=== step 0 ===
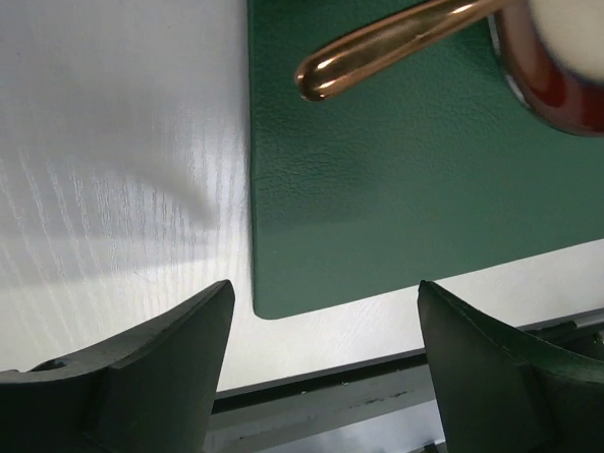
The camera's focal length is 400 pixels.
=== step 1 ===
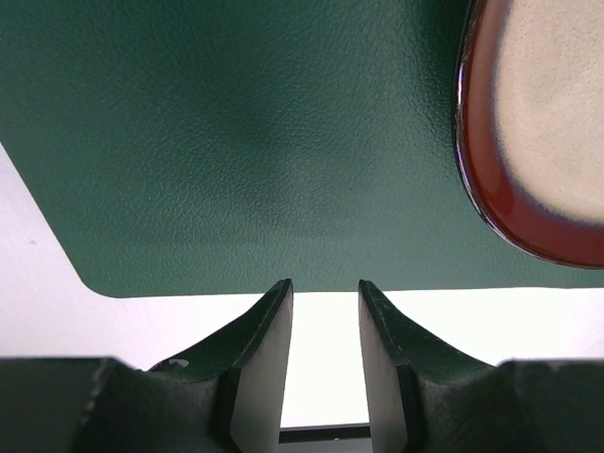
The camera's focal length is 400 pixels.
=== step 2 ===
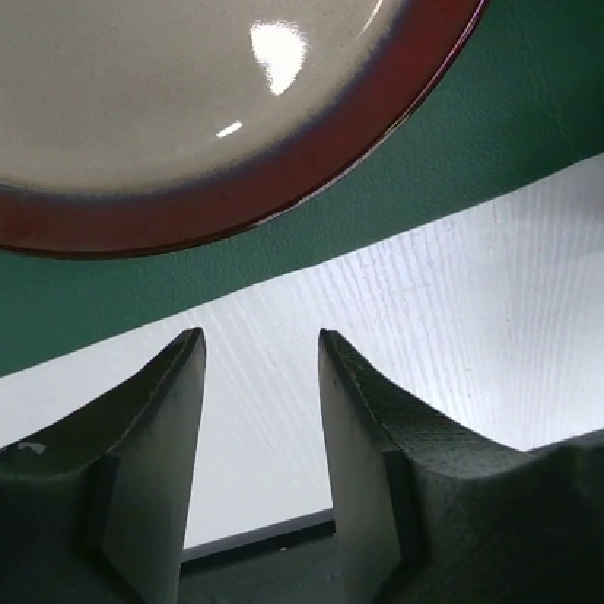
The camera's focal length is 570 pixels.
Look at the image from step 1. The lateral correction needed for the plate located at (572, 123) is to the right.
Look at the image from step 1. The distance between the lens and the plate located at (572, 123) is 12.6 centimeters.
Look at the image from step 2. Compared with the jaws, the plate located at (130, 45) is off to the left.
